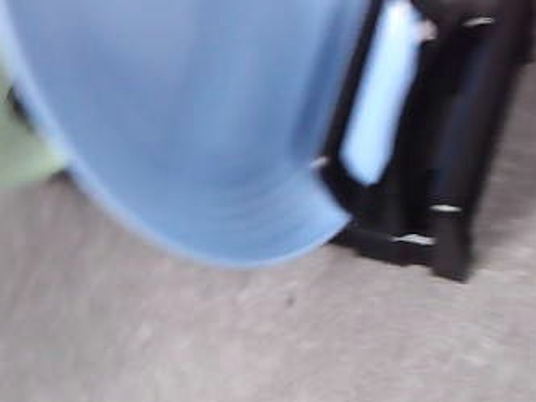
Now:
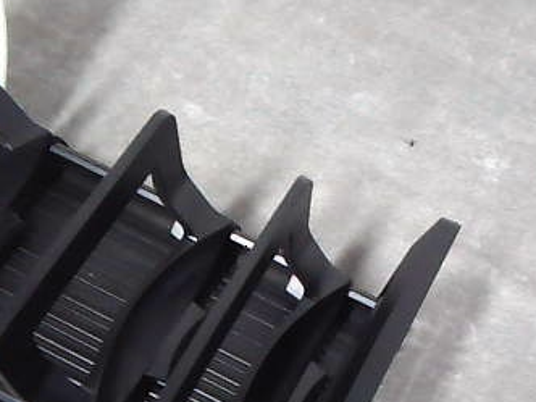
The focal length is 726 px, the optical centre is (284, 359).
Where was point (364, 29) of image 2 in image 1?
out of view
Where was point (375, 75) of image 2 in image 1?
out of view
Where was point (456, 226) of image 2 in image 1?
out of view
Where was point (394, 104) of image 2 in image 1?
out of view
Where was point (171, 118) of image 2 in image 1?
out of view
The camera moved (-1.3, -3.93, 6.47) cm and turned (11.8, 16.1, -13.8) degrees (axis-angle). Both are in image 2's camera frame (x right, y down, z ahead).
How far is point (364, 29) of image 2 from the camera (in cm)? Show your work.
Match in image 1: out of view, so can't triangulate
Depth by eye: about 37.9 cm
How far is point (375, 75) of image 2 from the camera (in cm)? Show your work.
Match in image 1: out of view, so can't triangulate
Depth by eye: about 36.7 cm
